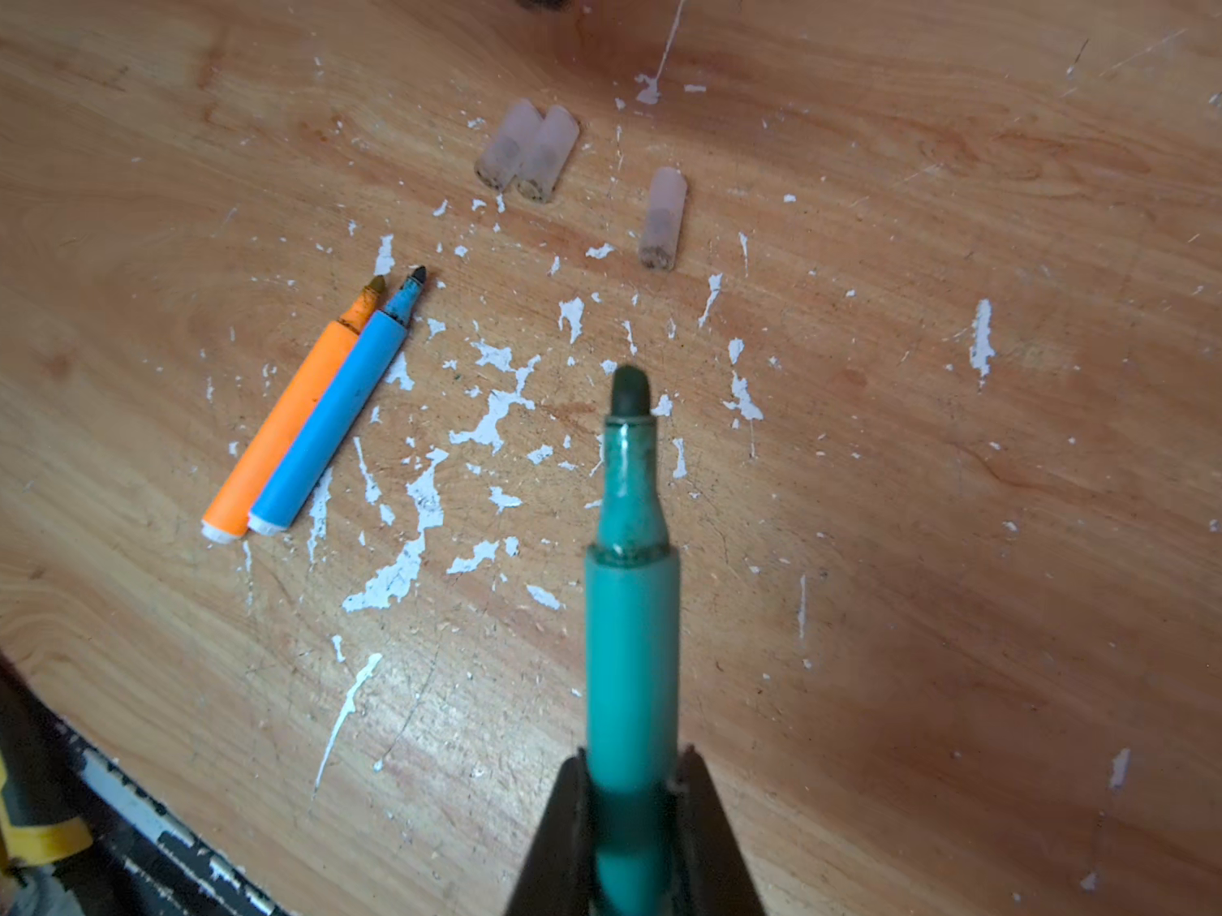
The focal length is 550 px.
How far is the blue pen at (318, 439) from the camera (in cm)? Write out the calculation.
True size ≈ 12.3 cm
Edge pixels: (260, 533), (425, 270)
Size in pixels = √((425 - 260)² + (533 - 270)²) = 310 px
Depth = focal length · true size / size in pixels = 550 · 12.3 / 310 = 21.8 cm
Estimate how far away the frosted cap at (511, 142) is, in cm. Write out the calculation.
True size ≈ 3.9 cm
Edge pixels: (486, 184), (533, 107)
Size in pixels = √((533 - 486)² + (184 - 107)²) = 90 px
Depth = focal length · true size / size in pixels = 550 · 3.9 / 90 = 23.8 cm
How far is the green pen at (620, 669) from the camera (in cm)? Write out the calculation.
True size ≈ 1.2 cm
Edge pixels: (587, 669), (677, 669)
Size in pixels = 677 - 587 = 90 px
Depth = focal length · true size / size in pixels = 550 · 1.2 / 90 = 7.3 cm
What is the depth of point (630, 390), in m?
0.072
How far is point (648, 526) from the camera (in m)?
0.071
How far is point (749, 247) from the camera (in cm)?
22.7
